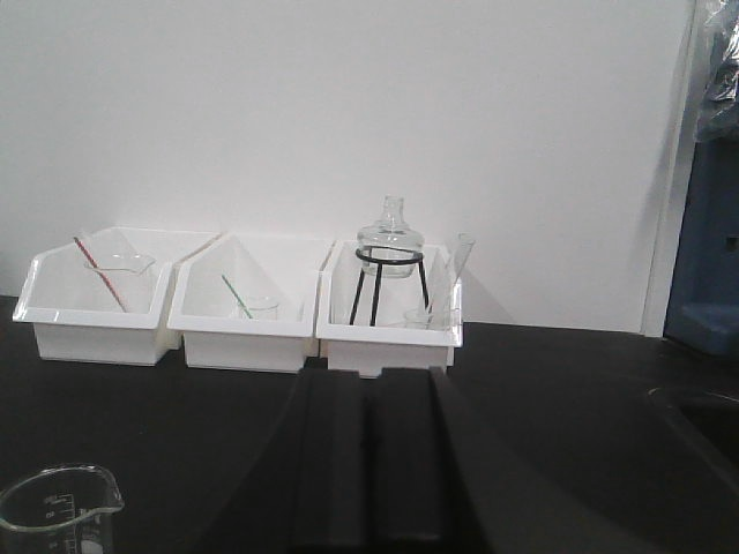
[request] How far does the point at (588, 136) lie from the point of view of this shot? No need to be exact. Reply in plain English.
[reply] Looks like 78 cm.
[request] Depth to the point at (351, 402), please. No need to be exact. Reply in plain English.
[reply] 10 cm from the camera.
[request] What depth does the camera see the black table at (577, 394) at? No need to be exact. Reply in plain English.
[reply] 61 cm from the camera.
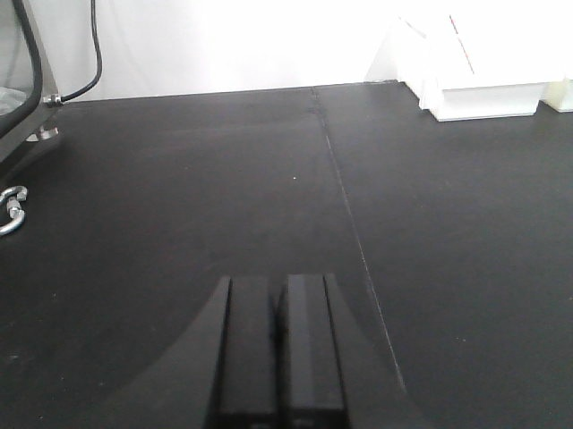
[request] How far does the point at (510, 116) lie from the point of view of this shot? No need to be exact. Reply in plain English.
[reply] Looks like 60 cm.
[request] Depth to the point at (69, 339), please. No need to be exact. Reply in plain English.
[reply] 32 cm from the camera.
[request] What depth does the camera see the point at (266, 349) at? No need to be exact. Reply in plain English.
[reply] 9 cm from the camera.
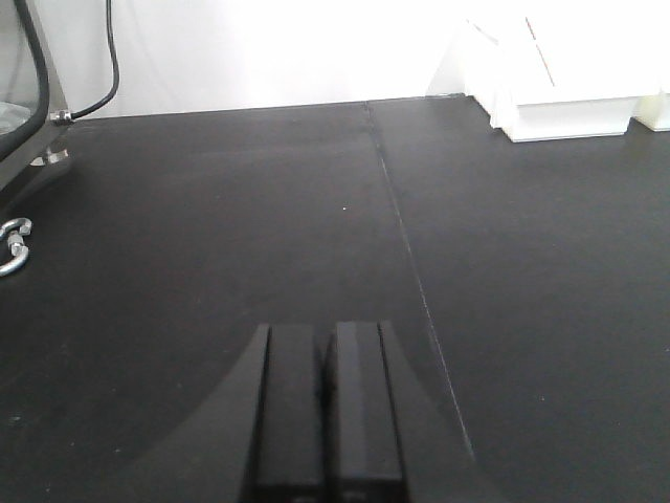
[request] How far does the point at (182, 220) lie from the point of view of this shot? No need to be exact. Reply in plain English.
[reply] Looks like 50 cm.
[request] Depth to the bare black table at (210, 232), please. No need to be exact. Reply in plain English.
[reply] 48 cm from the camera.
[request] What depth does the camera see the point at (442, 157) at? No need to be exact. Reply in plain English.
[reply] 58 cm from the camera.
